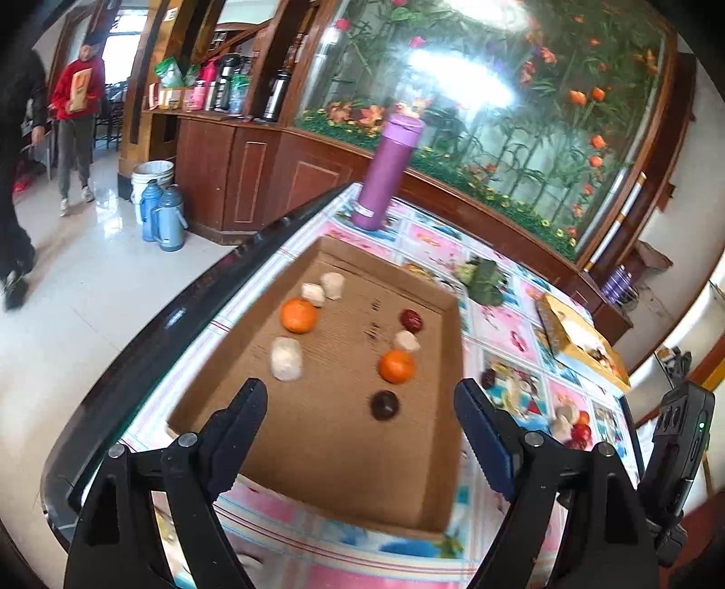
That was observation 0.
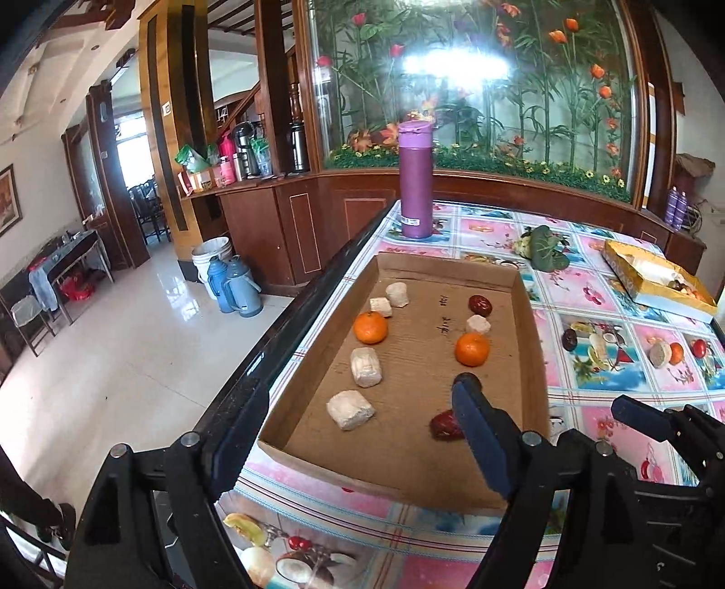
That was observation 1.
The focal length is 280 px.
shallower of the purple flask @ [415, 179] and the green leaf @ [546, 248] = green leaf
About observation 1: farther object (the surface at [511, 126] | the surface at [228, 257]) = surface at [228, 257]
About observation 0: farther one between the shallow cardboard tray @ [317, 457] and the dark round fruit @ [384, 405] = dark round fruit
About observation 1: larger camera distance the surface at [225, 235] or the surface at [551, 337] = surface at [225, 235]
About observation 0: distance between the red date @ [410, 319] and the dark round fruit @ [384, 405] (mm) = 130
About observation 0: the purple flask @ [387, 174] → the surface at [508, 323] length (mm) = 337
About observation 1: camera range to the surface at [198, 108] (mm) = 1403
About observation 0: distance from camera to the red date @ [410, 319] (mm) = 328
